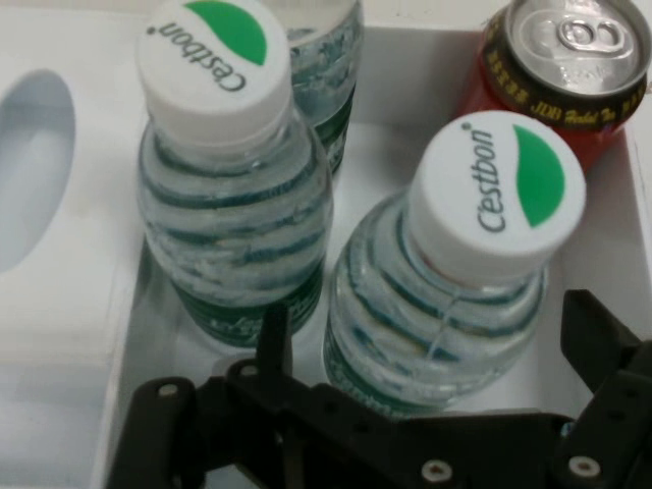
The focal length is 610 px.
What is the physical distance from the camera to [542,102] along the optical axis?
223 mm

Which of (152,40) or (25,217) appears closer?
(152,40)

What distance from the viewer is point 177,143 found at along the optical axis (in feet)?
0.477

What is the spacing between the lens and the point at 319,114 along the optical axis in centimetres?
22.7

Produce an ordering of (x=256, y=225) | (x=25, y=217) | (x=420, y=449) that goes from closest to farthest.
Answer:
1. (x=420, y=449)
2. (x=256, y=225)
3. (x=25, y=217)

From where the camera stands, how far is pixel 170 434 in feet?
0.376

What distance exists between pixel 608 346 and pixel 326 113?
0.416ft

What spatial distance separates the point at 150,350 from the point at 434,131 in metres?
0.190

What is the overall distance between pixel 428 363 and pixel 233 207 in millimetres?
65

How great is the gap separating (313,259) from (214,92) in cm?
8.3

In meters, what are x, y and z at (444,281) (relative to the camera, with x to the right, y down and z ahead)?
(0.026, 0.008, 0.134)

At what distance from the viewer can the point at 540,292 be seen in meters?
0.152

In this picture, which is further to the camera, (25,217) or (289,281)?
(25,217)

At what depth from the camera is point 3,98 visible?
25.2cm

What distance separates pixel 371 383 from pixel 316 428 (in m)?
0.082

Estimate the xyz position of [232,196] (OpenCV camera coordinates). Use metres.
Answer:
(-0.024, -0.012, 0.160)

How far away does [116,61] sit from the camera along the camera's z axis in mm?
258

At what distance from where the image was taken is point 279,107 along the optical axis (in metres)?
0.138

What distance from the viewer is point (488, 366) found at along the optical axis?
160mm

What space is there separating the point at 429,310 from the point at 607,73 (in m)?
0.132

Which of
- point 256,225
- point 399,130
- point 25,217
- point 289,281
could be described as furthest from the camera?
point 399,130

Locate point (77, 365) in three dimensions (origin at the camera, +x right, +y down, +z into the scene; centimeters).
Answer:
(-8.5, 4.2, 21.2)

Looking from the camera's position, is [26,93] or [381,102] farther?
[381,102]
